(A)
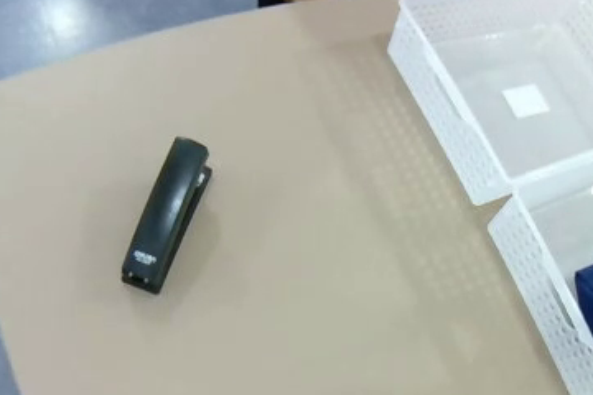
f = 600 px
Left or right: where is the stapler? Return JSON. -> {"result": "left"}
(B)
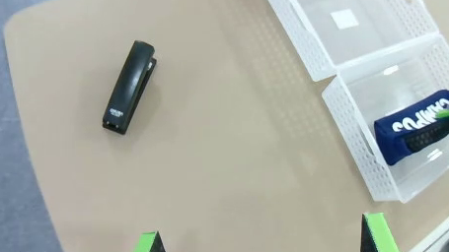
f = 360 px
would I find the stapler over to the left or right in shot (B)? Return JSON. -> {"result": "left"}
